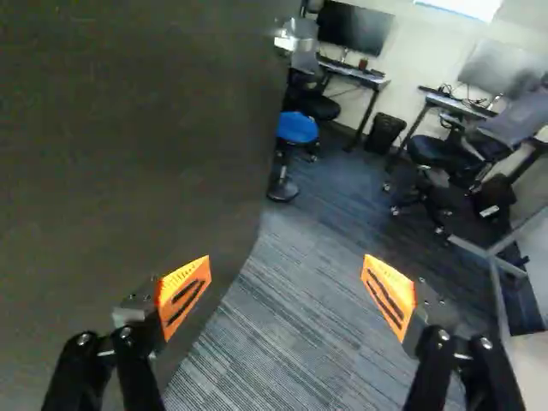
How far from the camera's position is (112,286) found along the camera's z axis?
0.310 meters

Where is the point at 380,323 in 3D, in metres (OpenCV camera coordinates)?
(0.509, 0.565, 1.047)

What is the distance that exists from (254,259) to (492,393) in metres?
1.144

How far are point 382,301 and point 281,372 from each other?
89.9 cm

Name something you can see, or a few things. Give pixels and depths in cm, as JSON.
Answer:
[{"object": "door", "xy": [129, 154], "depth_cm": 25.6}, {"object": "blue stool", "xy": [296, 129], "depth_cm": 125.3}, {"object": "office chair", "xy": [432, 152], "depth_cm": 144.8}]

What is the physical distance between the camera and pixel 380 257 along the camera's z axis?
1365mm

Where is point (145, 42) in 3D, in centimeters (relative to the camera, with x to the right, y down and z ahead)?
(-15.0, -18.8, 21.9)

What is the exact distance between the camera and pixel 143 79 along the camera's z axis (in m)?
0.234

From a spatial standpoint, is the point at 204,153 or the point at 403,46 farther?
the point at 403,46

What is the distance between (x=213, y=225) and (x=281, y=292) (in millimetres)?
650

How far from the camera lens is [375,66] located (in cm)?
233.8

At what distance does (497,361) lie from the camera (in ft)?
0.283

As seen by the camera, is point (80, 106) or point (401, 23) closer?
point (80, 106)

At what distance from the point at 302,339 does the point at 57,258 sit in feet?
3.103

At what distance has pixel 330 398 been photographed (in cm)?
79.4

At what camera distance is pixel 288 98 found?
5.955 feet

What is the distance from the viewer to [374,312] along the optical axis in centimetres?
108.1

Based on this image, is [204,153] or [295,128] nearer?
[204,153]
